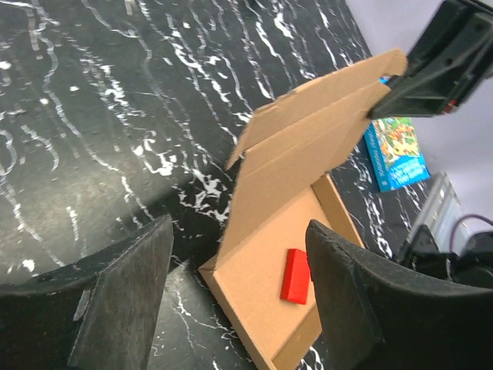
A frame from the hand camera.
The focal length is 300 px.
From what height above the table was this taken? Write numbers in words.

Two hundred sixty-eight millimetres.

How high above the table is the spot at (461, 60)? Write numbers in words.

One hundred ninety-three millimetres.

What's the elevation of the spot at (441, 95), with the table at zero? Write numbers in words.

One hundred sixty-six millimetres.

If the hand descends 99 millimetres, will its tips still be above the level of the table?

Yes.

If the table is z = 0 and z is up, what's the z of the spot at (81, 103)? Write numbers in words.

Zero millimetres.

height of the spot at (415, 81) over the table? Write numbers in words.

One hundred fifty-eight millimetres.

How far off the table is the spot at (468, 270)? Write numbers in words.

Ninety-six millimetres.

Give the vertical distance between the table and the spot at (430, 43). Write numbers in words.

One hundred seventy-six millimetres.

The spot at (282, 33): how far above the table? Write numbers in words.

Zero millimetres.

